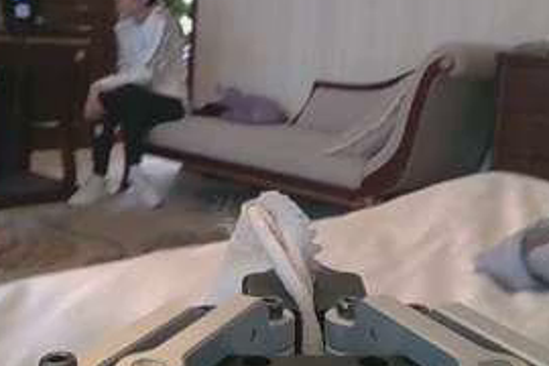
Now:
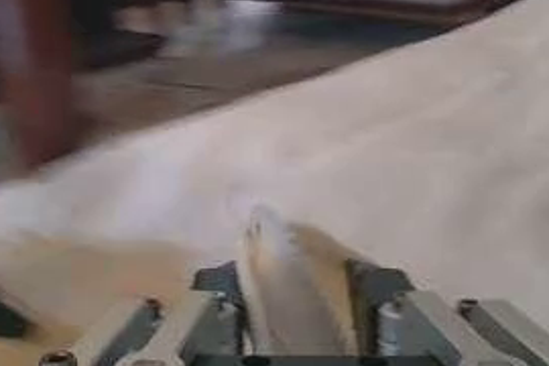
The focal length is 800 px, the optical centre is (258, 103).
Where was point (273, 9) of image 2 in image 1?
[182, 170]
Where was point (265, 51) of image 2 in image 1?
[168, 210]
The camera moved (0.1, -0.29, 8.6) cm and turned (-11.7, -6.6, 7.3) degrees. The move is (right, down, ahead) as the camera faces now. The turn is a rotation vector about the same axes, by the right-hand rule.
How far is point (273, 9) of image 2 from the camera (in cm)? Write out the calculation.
In image 1: (182, 170)
Lens distortion: small
Corrected for the turn = (182, 170) rotated by (11.7, 6.6, -7.3) degrees = (273, 10)
Disparity in y = 10 - 9 = 1 px, too small to triangulate
Depth ≈ 474.7 cm
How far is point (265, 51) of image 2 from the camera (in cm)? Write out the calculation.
In image 1: (168, 210)
Lens distortion: small
Corrected for the turn = (168, 210) rotated by (11.7, 6.6, -7.3) degrees = (265, 51)
Disparity in x = 265 - 265 = 0 px, too small to triangulate
Depth ≈ 380.2 cm
